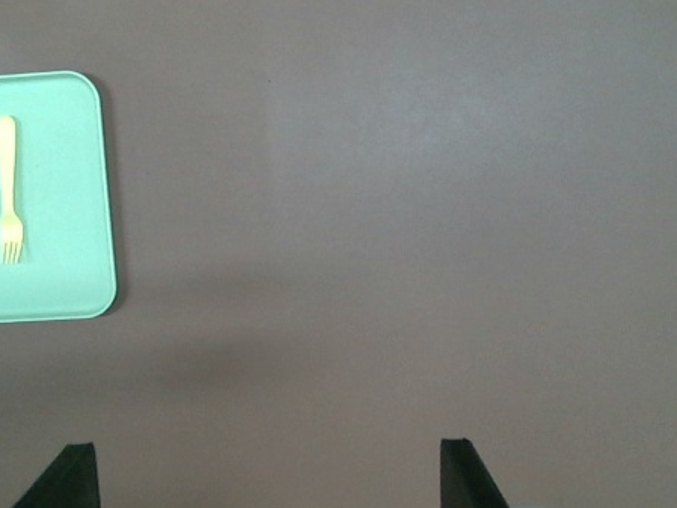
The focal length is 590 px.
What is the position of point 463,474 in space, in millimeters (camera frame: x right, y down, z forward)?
(27, 48, 131)

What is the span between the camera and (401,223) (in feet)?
2.067

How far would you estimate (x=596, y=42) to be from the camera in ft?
2.007

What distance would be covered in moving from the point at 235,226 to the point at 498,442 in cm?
37.5

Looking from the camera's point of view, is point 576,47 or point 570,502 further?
point 570,502

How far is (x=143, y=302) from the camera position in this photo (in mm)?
633

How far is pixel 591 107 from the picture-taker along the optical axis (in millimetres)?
620

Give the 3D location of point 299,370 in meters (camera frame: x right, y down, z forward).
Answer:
(-0.044, 0.128, 0.646)

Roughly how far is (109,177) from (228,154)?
132 mm

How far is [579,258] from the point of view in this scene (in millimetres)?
639

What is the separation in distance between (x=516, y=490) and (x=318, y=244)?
0.354m

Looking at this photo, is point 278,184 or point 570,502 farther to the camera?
point 570,502

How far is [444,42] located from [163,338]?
17.23 inches

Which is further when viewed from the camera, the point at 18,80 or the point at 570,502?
the point at 570,502

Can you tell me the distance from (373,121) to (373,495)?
0.415 metres

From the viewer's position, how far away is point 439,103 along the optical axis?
0.615m

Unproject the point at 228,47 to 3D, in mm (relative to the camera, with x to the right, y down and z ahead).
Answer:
(-116, -218, 603)

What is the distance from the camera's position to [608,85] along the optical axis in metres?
0.617

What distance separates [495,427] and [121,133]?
520 mm

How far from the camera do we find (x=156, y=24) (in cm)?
59.7

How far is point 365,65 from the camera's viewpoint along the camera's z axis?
0.609m
